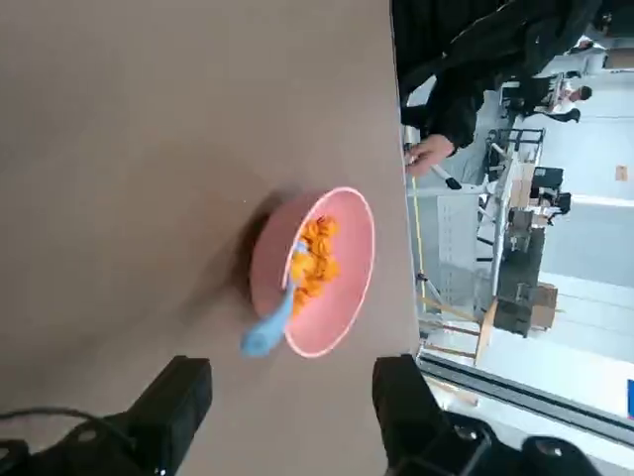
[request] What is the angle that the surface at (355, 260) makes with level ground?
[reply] 75°
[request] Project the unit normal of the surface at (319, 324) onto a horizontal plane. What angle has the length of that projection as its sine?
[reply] 69°
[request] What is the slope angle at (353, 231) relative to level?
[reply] 74°
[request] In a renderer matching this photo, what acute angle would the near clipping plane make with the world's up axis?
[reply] 31°
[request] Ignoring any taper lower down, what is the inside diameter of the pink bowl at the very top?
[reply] 12.7 cm
